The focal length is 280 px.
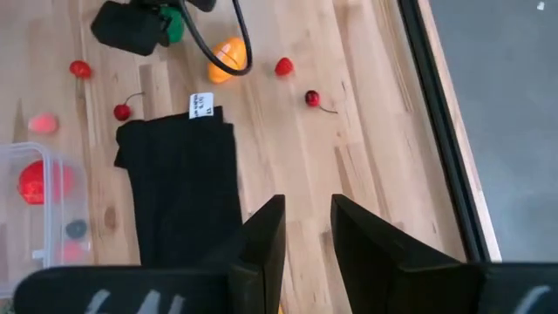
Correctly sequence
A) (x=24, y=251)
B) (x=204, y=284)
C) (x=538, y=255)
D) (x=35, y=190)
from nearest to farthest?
(x=204, y=284) → (x=35, y=190) → (x=24, y=251) → (x=538, y=255)

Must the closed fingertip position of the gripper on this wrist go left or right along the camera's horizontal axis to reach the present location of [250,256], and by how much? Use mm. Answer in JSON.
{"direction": "left", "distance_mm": 18}

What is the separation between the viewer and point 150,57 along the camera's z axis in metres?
0.433

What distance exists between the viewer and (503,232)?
1168mm

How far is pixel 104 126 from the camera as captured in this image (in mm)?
421

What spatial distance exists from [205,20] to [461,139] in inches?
16.24

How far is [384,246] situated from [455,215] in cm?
37.5

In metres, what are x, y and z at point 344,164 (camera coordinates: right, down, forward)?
(0.084, 0.009, 0.394)

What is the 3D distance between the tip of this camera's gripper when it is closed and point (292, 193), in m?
0.285

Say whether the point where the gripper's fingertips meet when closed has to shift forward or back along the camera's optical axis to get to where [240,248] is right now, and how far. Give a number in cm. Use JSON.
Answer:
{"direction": "back", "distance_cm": 4.4}

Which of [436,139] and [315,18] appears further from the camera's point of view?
[315,18]

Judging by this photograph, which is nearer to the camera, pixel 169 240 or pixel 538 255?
pixel 169 240

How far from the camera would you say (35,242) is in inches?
15.68

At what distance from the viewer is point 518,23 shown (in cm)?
128.8

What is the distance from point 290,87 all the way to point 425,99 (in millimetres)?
191

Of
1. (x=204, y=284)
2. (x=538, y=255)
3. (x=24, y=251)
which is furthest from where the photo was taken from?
(x=538, y=255)

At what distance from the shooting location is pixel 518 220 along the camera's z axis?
1172mm

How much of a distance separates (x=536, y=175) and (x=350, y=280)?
1531 millimetres

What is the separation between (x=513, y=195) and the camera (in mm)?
1187

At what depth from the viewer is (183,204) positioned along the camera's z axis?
386 mm

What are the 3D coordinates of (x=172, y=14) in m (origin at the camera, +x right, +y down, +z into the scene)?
(-0.150, -0.193, 0.378)

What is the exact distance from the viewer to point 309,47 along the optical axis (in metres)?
0.421

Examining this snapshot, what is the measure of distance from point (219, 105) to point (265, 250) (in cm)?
37.6

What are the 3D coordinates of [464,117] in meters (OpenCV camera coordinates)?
(0.796, -0.180, 1.242)

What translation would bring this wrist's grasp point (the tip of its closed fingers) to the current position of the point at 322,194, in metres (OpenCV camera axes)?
(0.042, 0.032, 0.281)

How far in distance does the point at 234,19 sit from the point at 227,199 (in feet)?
0.897

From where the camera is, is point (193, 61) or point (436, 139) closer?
point (436, 139)
